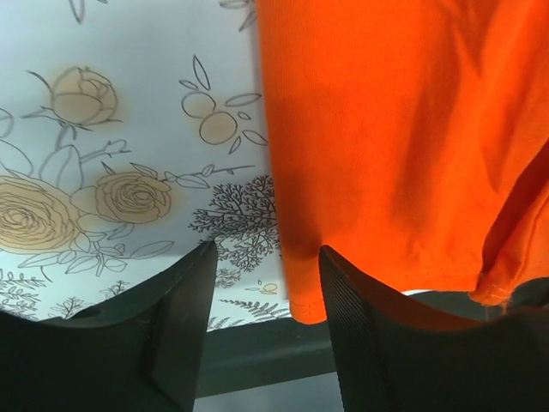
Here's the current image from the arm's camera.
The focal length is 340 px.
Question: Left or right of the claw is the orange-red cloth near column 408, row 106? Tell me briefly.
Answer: Should be right.

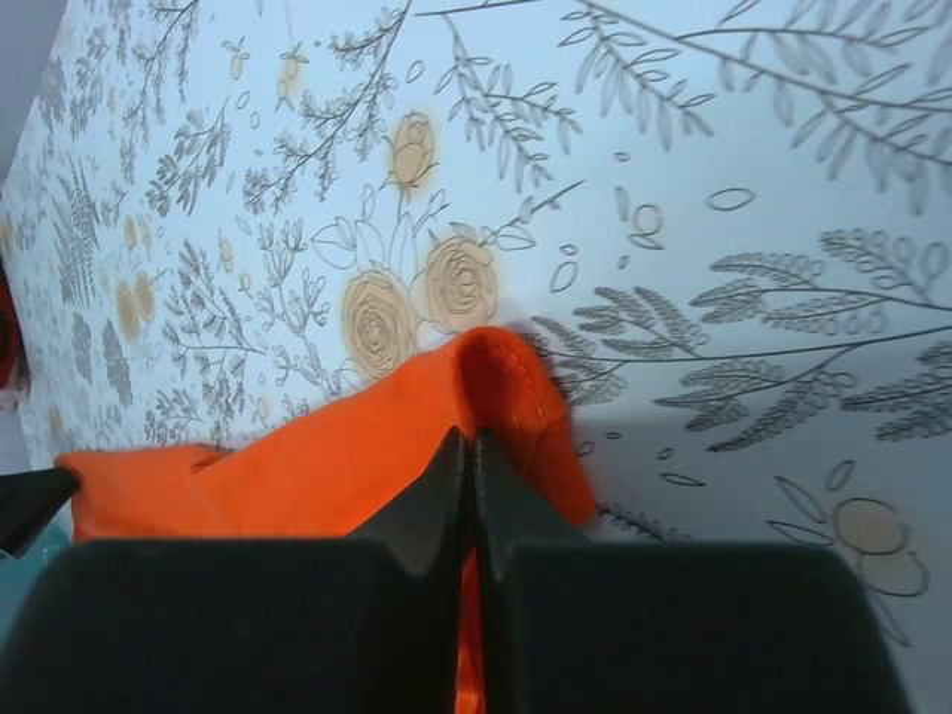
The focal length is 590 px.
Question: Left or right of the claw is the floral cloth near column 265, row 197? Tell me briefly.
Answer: Should be left.

